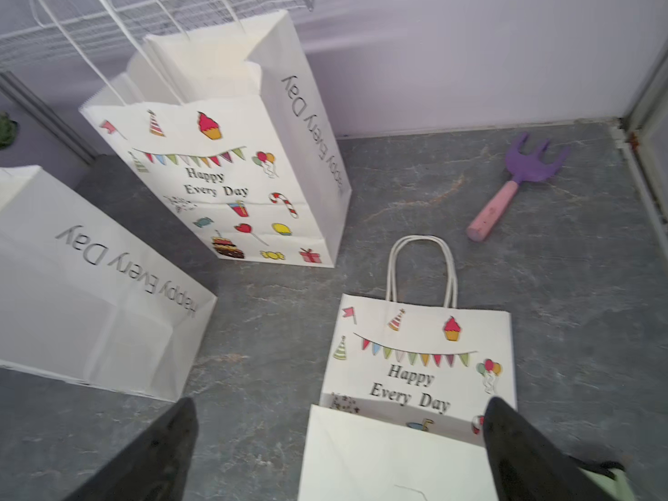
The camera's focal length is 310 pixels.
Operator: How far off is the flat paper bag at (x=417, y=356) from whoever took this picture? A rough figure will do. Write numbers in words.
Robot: Thirty-seven centimetres
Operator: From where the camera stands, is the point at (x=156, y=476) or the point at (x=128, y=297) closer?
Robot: The point at (x=156, y=476)
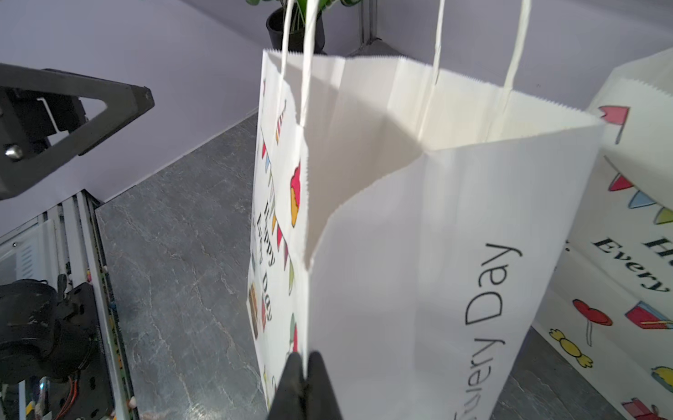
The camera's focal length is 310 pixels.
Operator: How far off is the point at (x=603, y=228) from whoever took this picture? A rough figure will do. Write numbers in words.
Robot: Twenty-five centimetres
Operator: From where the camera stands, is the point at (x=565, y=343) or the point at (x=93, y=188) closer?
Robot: The point at (x=565, y=343)
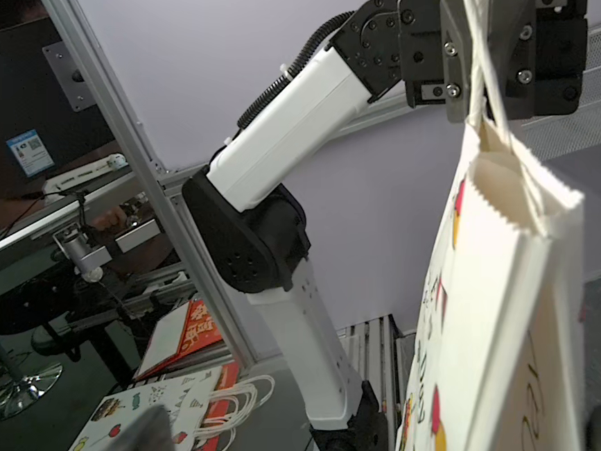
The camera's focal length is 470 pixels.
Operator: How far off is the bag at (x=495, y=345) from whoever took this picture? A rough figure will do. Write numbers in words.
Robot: Seven centimetres
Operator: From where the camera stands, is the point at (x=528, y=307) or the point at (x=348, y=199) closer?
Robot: The point at (x=528, y=307)
